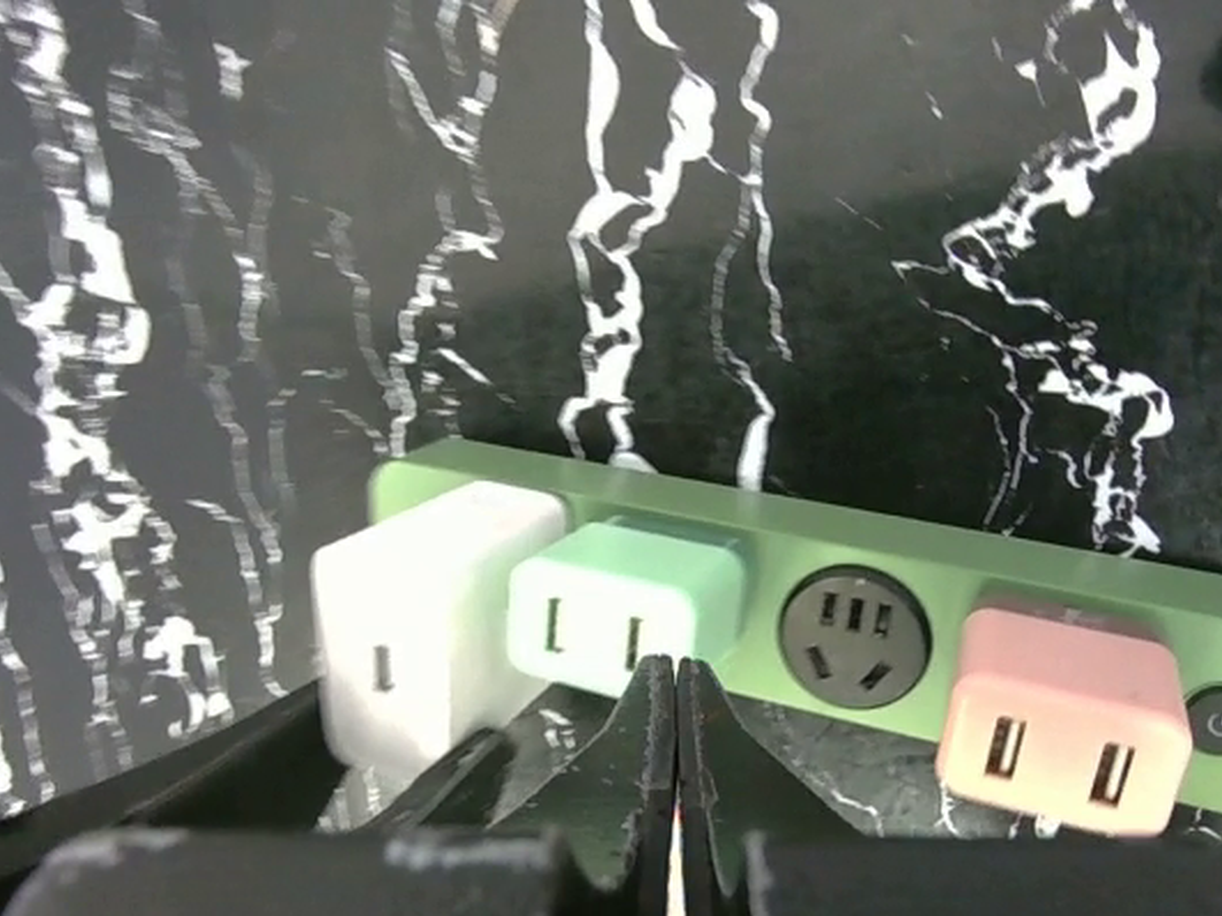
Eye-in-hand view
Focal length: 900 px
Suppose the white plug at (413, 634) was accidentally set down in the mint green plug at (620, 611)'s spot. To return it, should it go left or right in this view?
left

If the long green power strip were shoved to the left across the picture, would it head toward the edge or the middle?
the middle

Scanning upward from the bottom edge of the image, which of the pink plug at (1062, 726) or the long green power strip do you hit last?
the long green power strip

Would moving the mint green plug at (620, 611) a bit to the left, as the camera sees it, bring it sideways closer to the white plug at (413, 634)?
yes

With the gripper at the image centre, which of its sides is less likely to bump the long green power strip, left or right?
left

